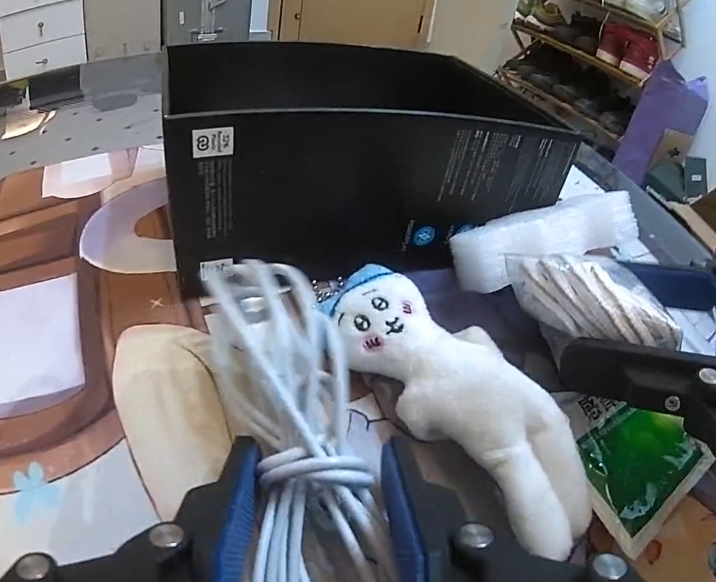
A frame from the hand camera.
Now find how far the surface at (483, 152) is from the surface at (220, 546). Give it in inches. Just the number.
6.7
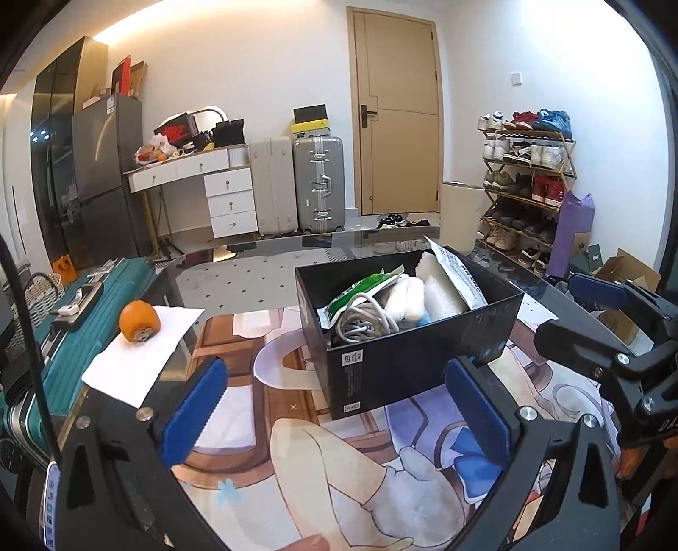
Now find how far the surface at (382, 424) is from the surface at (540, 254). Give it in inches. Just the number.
64.9
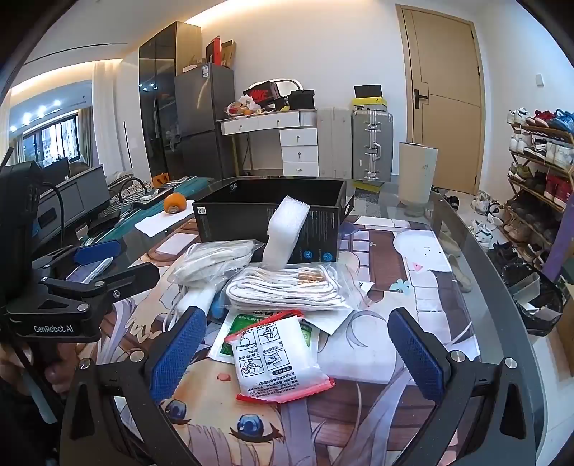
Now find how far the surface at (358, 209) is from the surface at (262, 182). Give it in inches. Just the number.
7.4
